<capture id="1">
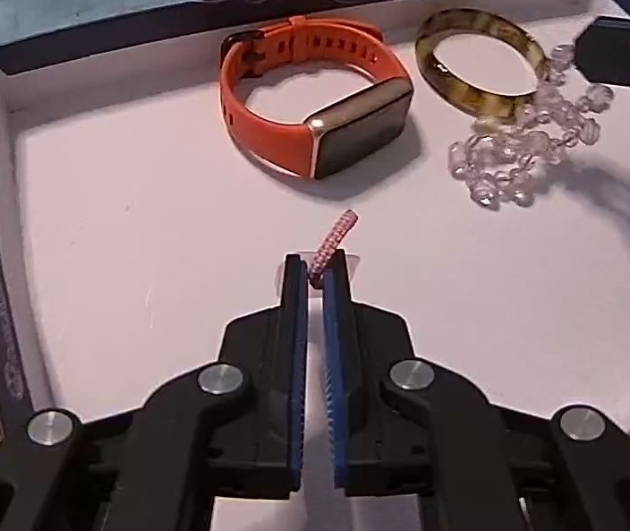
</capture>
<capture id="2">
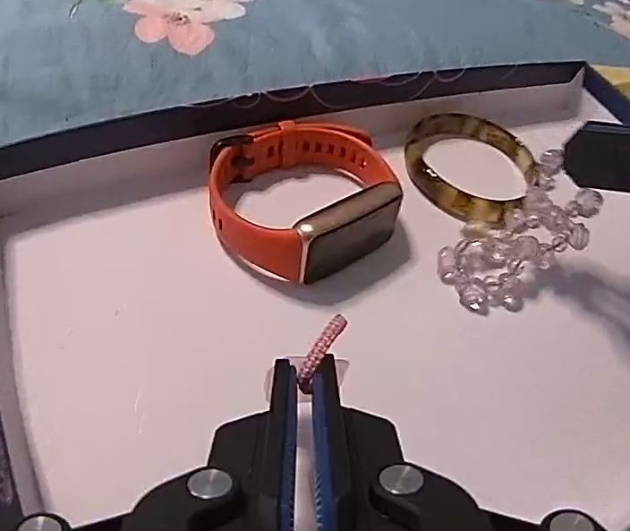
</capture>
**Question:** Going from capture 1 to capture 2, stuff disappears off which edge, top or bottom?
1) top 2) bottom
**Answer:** 2)

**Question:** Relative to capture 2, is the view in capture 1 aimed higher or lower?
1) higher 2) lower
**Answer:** 2)

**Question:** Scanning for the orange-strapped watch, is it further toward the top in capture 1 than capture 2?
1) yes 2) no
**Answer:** 1)

